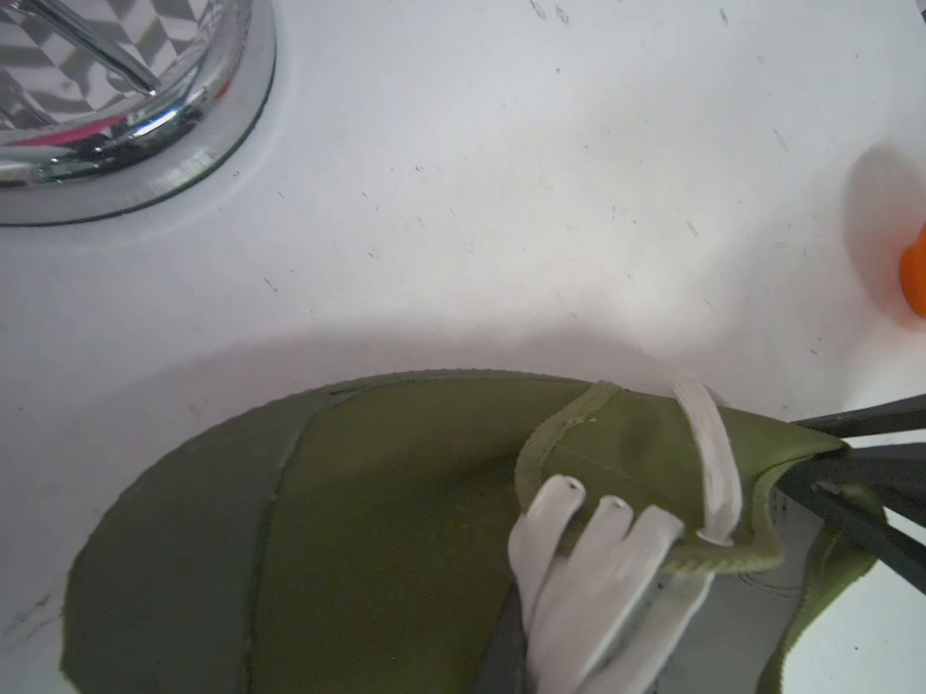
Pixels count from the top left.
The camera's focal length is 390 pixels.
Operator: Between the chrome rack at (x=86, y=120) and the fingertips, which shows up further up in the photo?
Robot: The chrome rack at (x=86, y=120).
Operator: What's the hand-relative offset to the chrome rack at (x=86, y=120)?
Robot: Left: 133 mm, then up: 97 mm, then forward: 78 mm.
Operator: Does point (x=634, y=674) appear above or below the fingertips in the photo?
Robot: Below.
